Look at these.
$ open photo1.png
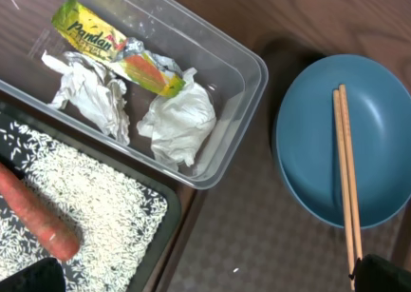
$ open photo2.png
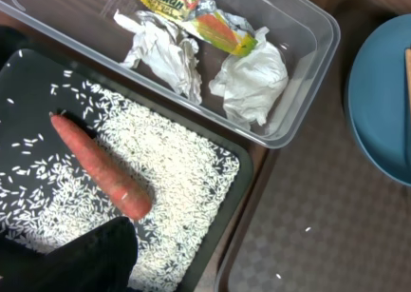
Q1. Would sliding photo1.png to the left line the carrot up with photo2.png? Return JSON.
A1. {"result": "no"}

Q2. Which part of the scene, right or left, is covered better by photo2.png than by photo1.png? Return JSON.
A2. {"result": "left"}

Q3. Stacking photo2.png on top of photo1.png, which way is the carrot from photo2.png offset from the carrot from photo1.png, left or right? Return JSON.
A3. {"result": "right"}

